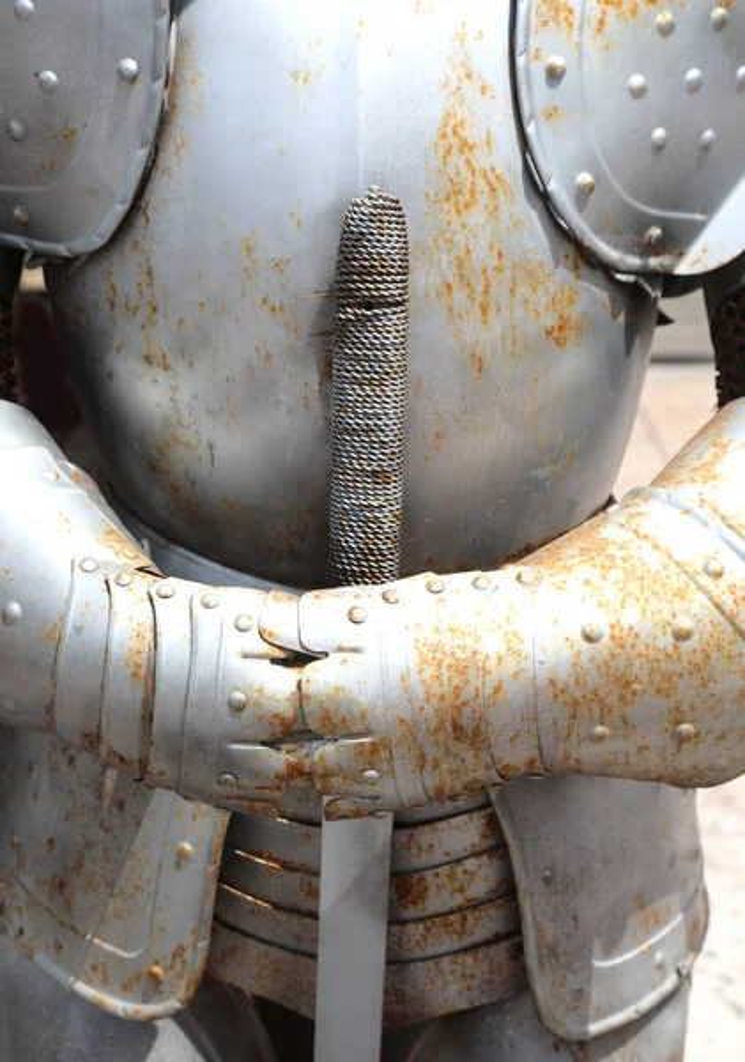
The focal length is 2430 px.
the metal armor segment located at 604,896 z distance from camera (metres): 1.66
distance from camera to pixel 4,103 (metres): 1.49
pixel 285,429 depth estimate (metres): 1.51
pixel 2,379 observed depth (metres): 1.61
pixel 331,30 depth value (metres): 1.44
